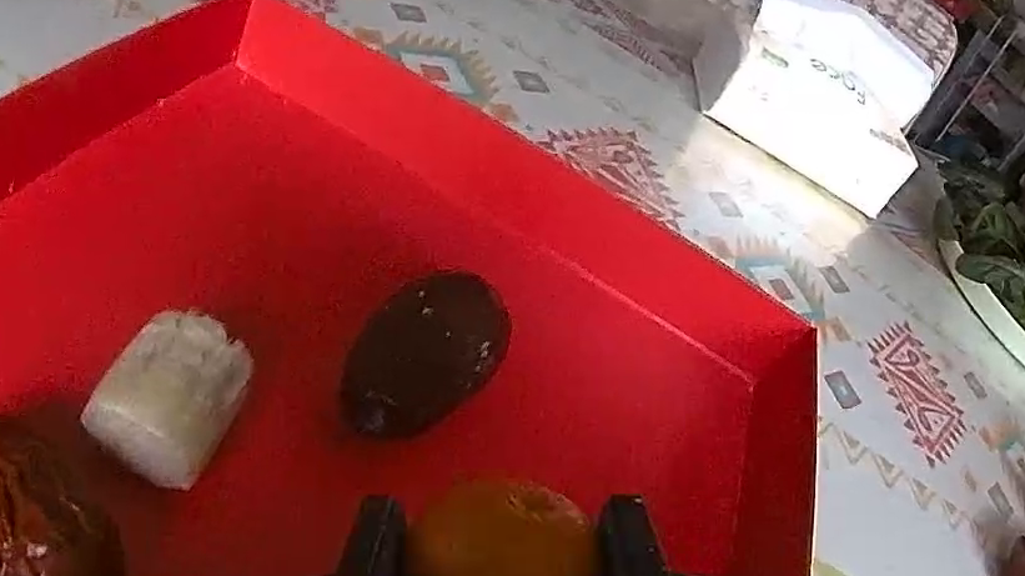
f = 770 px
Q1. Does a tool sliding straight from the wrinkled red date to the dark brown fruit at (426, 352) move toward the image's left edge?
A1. no

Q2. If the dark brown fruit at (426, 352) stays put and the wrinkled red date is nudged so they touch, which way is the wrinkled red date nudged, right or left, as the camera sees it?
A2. right

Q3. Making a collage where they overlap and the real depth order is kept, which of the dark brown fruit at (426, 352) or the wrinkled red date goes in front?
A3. the wrinkled red date

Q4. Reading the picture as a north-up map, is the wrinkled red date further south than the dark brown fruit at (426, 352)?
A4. yes

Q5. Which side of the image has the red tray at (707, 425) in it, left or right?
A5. right

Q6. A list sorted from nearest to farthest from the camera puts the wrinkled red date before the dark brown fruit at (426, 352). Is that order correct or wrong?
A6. correct

